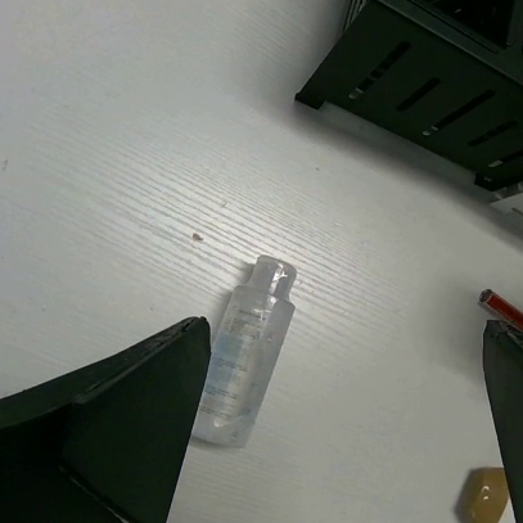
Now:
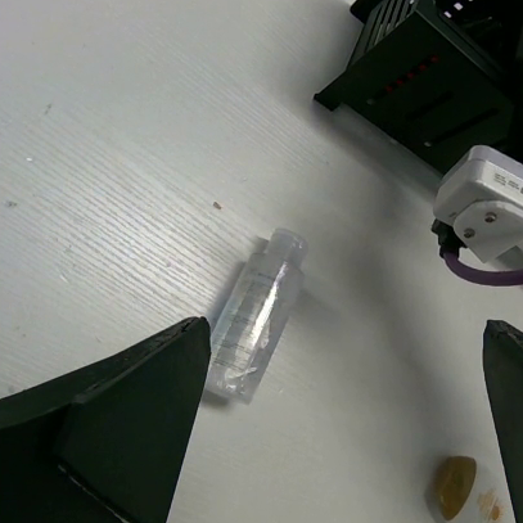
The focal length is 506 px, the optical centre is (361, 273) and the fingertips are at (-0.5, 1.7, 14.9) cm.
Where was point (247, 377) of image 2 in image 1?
[238, 421]
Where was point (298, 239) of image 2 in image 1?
[283, 266]
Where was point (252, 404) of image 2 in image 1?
[248, 445]
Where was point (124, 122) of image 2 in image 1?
[86, 164]
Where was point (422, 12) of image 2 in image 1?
out of view
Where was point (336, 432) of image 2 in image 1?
[350, 457]
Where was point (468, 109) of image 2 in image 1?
[460, 94]
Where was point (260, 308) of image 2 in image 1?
[244, 349]
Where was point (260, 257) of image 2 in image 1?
[242, 292]
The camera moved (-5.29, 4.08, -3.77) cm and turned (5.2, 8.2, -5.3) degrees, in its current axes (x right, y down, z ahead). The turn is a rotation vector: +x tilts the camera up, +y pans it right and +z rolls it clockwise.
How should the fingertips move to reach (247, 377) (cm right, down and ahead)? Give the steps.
Same point in image 1: (238, 421)
Lens distortion: small
Without the rotation = (238, 421) rotated by (-5.2, -8.2, 5.3) degrees = (136, 465)
Parallax in x = 136 - 247 = -111 px
Pixels from centre = 136 - 361 = -225 px
Depth = (focal length × move right - pixels from centre × move ahead) / parallax = (506 × (-5.29) - (-225) × (-3.77)) / (-111) = (-2676.74 - 848.25) / (-111) = -3524.99 / (-111) = 31.8 cm
Right of the camera = (x - centre x) × depth / focal length = (247 - 361) × 31.8 / 506 = -7.2 cm
Down from the camera = (y - centre y) × depth / focal length = (377 - 273) × 31.8 / 506 = 6.5 cm
From the fingertips = (right, down, depth) - fingertips = (-7.2, 6.5, 31.8) - (-0.5, 1.7, 14.9) = (-6.7, 4.8, 16.9) cm
Between the fingers? no
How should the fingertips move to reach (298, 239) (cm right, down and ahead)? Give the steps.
Same point in image 1: (283, 266)
Lens distortion: small
Without the rotation = (283, 266) rotated by (-5.2, -8.2, 5.3) degrees = (205, 302)
Parallax in x = 205 - 298 = -93 px
Pixels from centre = 205 - 361 = -156 px
Depth = (focal length × move right - pixels from centre × move ahead) / parallax = (506 × (-5.29) - (-156) × (-3.77)) / (-93) = (-2676.74 - 588.12) / (-93) = -3264.86 / (-93) = 35.1 cm
Right of the camera = (x - centre x) × depth / focal length = (298 - 361) × 35.1 / 506 = -4.4 cm
Down from the camera = (y - centre y) × depth / focal length = (239 - 273) × 35.1 / 506 = -2.4 cm
From the fingertips = (right, down, depth) - fingertips = (-4.4, -2.4, 35.1) - (-0.5, 1.7, 14.9) = (-3.9, -4.1, 20.2) cm
Between the fingers? no
